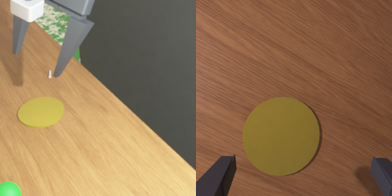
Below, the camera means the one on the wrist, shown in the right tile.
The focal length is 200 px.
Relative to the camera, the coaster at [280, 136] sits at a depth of 23 centimetres.
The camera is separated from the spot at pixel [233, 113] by 22 centimetres.
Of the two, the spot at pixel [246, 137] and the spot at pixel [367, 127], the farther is the spot at pixel [367, 127].
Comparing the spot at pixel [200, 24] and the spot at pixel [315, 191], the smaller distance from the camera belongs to the spot at pixel [200, 24].
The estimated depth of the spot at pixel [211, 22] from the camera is 22 centimetres.
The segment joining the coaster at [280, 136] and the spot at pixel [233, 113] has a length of 6 centimetres.
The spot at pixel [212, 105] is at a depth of 22 centimetres.
